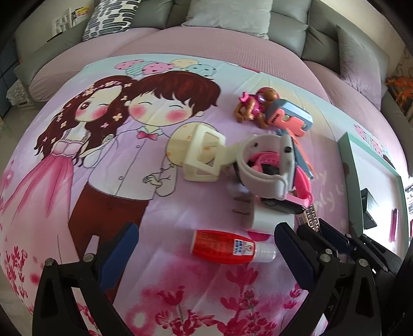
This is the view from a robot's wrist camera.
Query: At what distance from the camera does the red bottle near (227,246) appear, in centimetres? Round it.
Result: Somewhere near 11 centimetres.
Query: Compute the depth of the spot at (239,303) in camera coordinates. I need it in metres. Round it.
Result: 0.10 metres.
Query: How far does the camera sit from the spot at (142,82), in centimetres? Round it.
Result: 23 centimetres or so.
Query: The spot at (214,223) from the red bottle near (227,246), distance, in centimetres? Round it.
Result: Approximately 3 centimetres.
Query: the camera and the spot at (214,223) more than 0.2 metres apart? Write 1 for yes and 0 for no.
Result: 0
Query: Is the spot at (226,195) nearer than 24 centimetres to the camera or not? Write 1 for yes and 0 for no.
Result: 1
